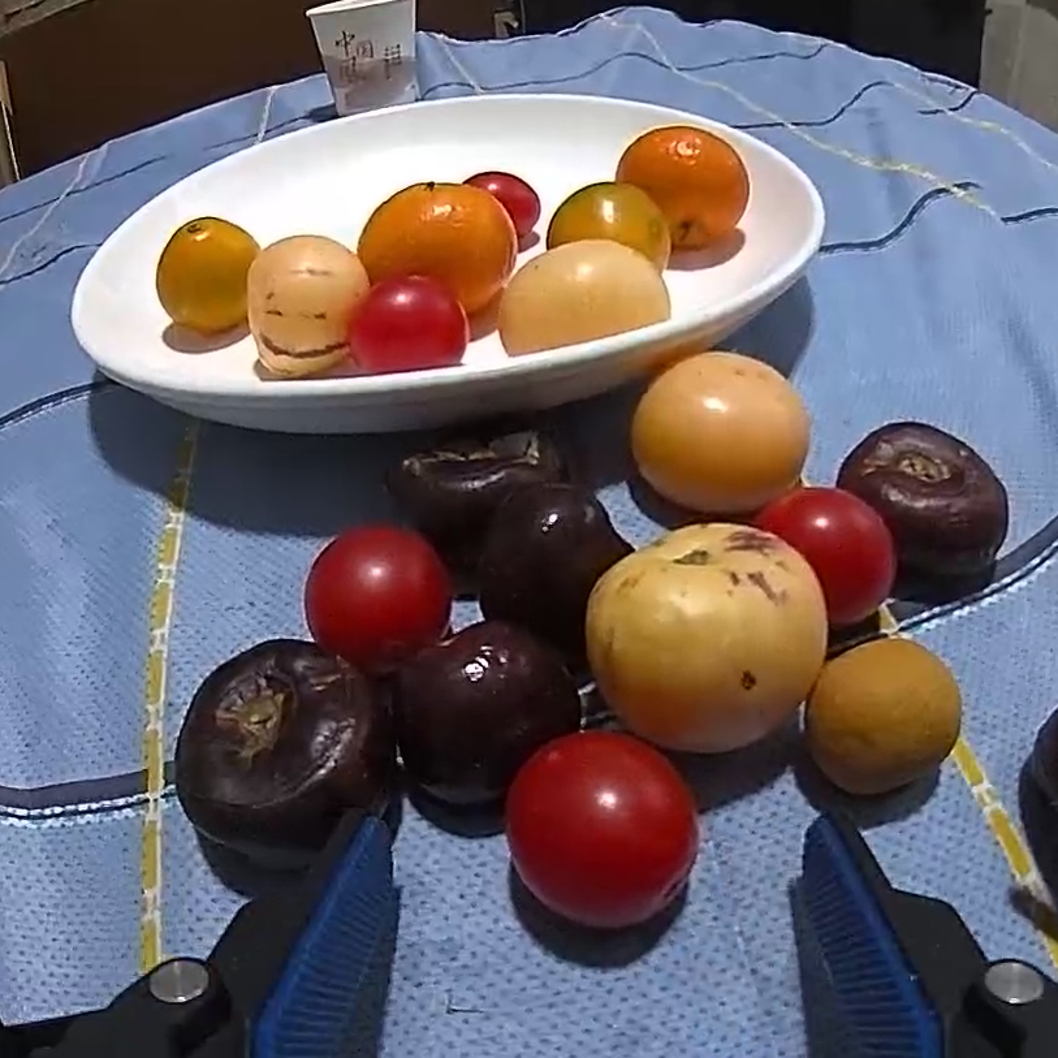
To guide a person at the camera from the paper cup seen at (363,35) to the red fruit seen at (603,828), do I say go left or right?
right
A mislabeled point sits on the paper cup seen at (363,35) although it was supposed to mark the orange seen at (689,171). Is the mistake an offset to the left or right?
left
Suppose you skip the paper cup seen at (363,35) except when it is nearer the camera than the orange seen at (689,171). Do you skip the paper cup seen at (363,35)?
yes
If the rule is 'grab the red fruit seen at (603,828) unless it is closer to the camera than the orange seen at (689,171)', should the red fruit seen at (603,828) be grabbed?
no
